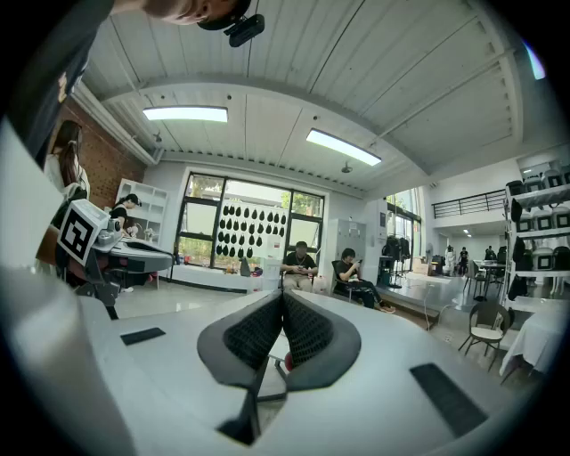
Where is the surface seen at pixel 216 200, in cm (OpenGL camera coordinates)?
(-163.1, 55.3, -295.2)

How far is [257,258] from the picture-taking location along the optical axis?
3.07 m

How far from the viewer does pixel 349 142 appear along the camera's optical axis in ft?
4.97

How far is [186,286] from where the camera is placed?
2266mm

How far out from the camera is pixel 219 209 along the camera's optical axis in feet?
9.65

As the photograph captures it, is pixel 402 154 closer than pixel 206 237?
Yes

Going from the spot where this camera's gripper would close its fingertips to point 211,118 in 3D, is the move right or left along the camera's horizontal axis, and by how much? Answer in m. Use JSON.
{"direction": "left", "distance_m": 0.867}

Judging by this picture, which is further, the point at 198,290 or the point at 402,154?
the point at 198,290

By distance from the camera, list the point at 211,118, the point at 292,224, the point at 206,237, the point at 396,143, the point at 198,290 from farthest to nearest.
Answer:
the point at 292,224, the point at 206,237, the point at 198,290, the point at 396,143, the point at 211,118

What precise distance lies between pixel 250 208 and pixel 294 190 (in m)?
1.24

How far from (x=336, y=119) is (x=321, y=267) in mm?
3000

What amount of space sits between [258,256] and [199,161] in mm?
2517

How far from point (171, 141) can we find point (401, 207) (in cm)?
719.2

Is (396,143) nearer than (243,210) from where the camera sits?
Yes

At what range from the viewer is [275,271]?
101.01 inches

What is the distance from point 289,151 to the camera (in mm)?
2358

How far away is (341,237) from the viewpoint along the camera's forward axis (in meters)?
2.85

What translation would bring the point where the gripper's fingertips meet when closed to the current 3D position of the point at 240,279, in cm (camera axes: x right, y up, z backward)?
(-92.7, -109.7, -249.8)

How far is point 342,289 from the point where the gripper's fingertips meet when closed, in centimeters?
250.0

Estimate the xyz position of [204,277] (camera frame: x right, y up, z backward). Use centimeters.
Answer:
(-168.7, -110.8, -242.9)

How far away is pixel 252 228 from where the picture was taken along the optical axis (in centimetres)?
310.3

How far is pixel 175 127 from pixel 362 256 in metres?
4.66

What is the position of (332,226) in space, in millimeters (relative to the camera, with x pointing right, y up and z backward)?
(1105, -59, -3055)

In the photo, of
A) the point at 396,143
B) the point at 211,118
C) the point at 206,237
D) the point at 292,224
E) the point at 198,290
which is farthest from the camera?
the point at 292,224

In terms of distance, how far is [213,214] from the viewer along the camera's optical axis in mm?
2925

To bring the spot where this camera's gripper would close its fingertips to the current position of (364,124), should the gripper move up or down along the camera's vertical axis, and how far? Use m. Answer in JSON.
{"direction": "up", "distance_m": 1.347}

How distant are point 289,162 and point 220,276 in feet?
9.19
